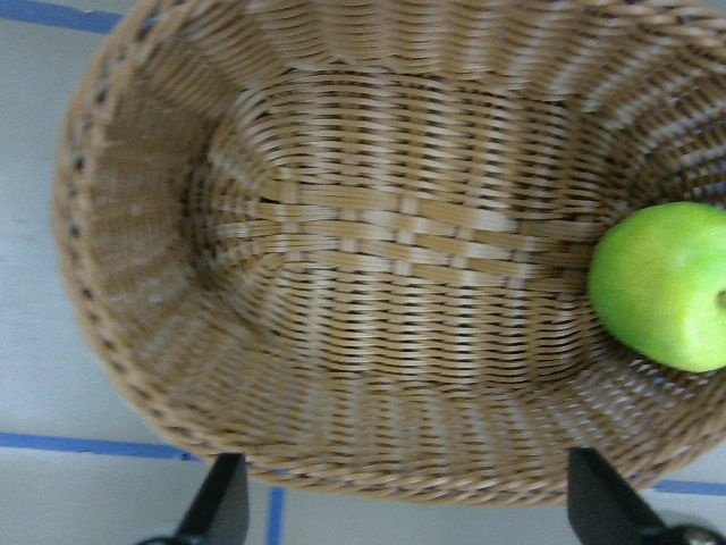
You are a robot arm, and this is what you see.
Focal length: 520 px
Query: Please say if the apple is on the left or right of the tool.
Result: right
Query: how much further forward from fingertips to the apple
In centimetres, please.
Result: 8.7cm
Query: Work out whether, in its camera frame, the gripper shifts up or down to point straight at the apple.
Result: up
